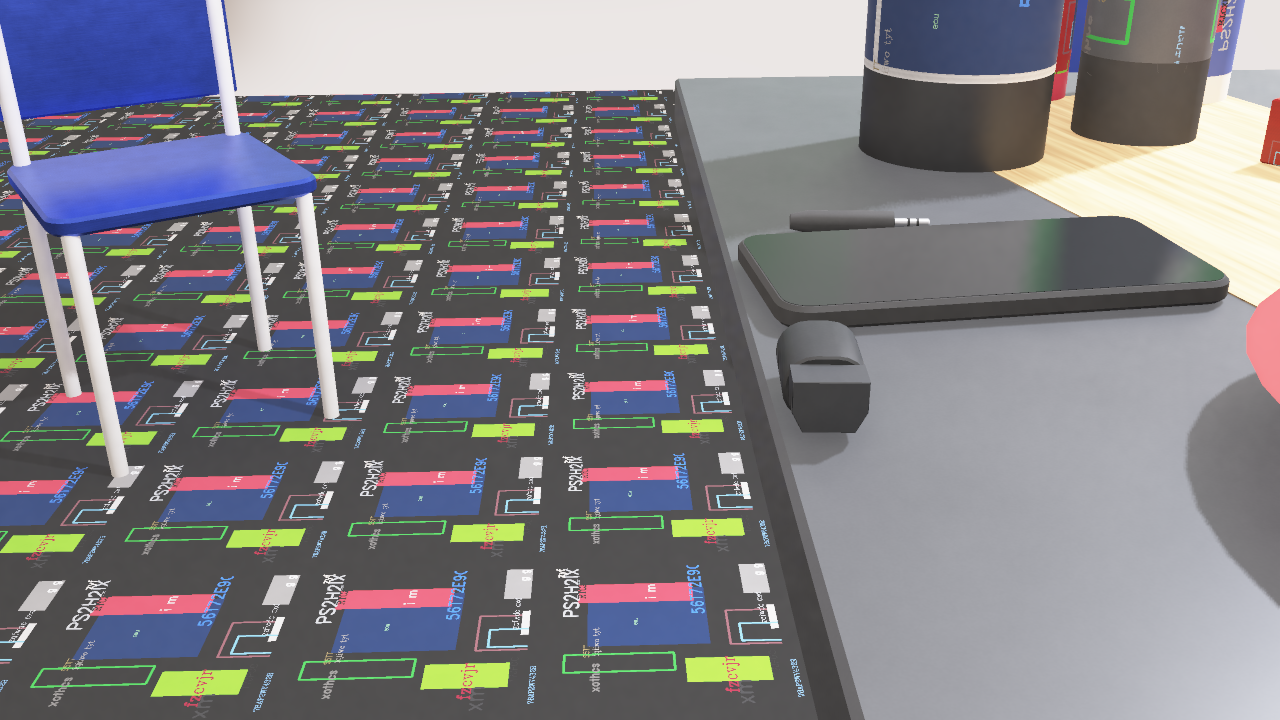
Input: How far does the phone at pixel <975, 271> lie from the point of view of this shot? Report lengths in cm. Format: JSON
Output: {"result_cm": 41.2}
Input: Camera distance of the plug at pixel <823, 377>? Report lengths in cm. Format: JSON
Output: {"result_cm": 31.8}
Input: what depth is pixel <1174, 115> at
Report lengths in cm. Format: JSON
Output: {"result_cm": 58.6}
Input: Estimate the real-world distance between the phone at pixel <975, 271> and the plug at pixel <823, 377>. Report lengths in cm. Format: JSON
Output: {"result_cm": 12.0}
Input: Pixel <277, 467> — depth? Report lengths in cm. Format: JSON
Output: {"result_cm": 210.5}
